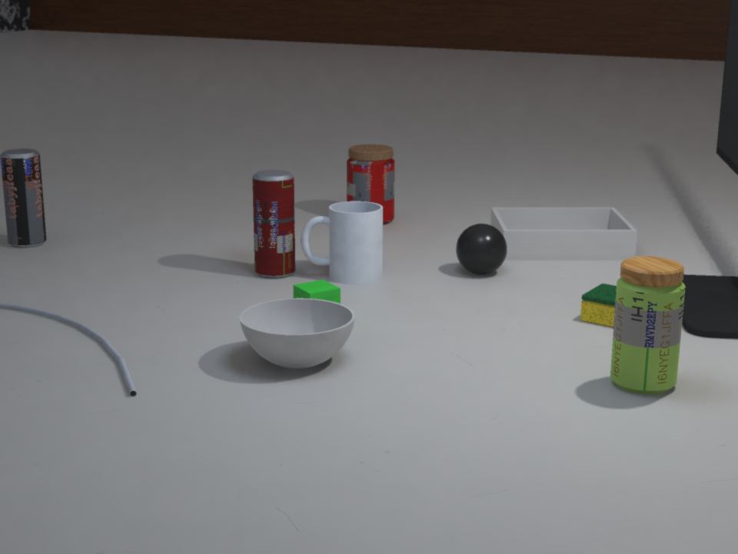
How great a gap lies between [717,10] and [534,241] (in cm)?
295.0

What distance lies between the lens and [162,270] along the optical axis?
148.8 centimetres

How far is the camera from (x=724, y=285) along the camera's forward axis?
1399mm

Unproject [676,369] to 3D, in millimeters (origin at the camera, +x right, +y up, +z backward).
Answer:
(298, -90, -1090)

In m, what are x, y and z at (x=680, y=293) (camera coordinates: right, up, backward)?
(0.294, -0.016, -1.062)

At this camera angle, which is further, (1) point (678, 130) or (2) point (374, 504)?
(1) point (678, 130)

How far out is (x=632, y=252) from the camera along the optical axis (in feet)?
5.060

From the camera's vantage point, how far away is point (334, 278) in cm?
144.2

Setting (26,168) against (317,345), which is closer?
(317,345)

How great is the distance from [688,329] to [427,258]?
41.0 cm

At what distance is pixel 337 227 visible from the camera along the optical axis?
4.648ft

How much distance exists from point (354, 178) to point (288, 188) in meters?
0.296

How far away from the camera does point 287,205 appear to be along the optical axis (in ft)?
4.690

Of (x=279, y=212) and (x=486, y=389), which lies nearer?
(x=486, y=389)

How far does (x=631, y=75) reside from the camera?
3.720 meters

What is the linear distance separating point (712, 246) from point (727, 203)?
0.300 m

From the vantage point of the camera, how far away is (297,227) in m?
1.715
